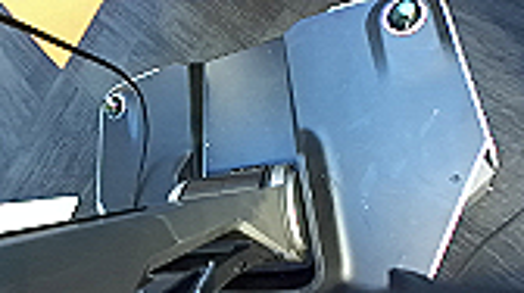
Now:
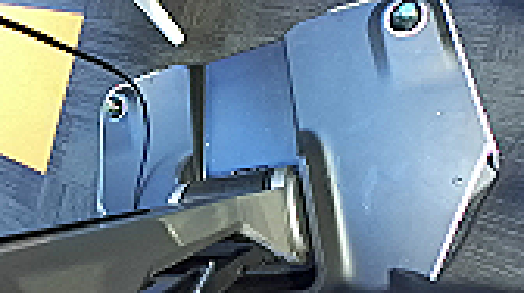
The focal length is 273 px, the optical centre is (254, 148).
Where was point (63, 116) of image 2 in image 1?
[96, 22]
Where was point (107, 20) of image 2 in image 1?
out of view
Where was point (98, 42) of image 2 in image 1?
out of view
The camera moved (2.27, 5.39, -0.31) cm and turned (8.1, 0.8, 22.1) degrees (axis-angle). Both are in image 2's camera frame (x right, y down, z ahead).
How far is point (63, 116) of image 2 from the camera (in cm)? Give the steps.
In image 1: (96, 22)
Lens distortion: small
Corrected for the turn = (96, 22) rotated by (-8.1, -0.8, -22.1) degrees = (69, 130)
Disparity in y = 130 - 116 = 14 px
Pixels from centre = 130 - 148 = -18 px
Depth = (focal length * move down - pixels from centre * move ahead) / disparity = (273 * 5.39 - (-18) * (-0.31)) / 14 = (1471.47 - 5.58) / 14 = 1465.89 / 14 = 104.7 cm
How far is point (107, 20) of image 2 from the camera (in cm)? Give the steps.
In image 1: out of view, so can't triangulate
Depth by eye ≈ 102.3 cm
